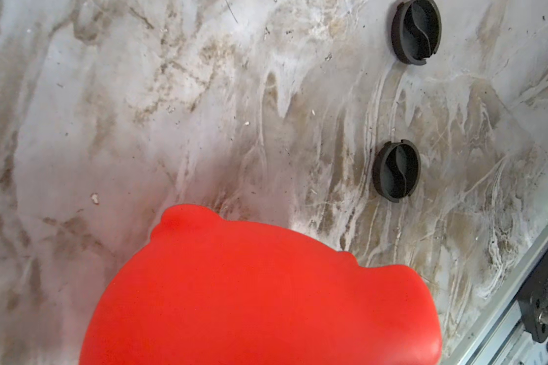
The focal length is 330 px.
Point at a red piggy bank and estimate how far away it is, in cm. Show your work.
Position in the image: (254, 346)
Edge pixels: (83, 346), (441, 346)
Size in the image = 441 - 83 = 358 px
Real size: about 9.1 cm
Depth = focal length * real size / size in the image = 330 * 9.1 / 358 = 8.4 cm
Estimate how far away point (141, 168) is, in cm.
14.2
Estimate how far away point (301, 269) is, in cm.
8.9
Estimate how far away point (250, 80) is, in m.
0.158
